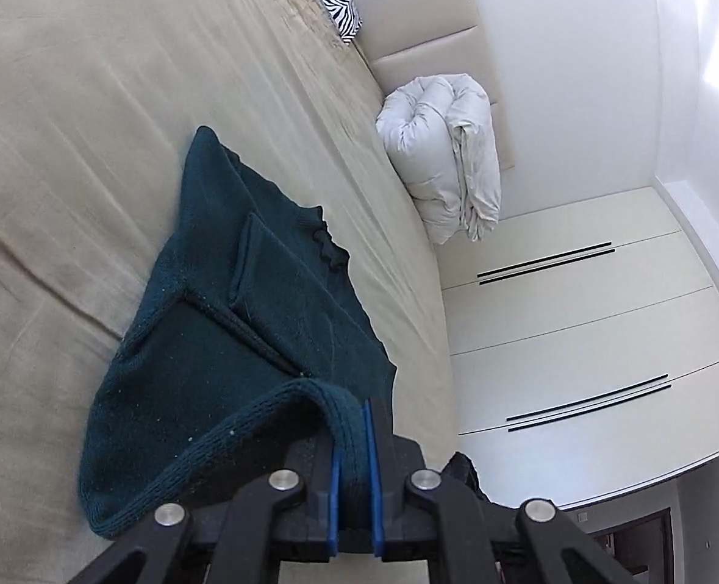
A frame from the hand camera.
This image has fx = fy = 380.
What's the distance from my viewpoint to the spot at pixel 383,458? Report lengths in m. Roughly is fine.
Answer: Roughly 0.08 m.
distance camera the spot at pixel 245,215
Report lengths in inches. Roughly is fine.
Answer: Roughly 14 in.
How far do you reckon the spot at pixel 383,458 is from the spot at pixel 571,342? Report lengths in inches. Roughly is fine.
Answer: Roughly 87 in.
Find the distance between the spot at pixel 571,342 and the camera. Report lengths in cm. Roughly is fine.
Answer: Roughly 191 cm.
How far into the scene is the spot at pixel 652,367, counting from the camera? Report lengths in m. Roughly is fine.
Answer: Roughly 1.60 m.
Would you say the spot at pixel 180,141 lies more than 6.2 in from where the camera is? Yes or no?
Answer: Yes.
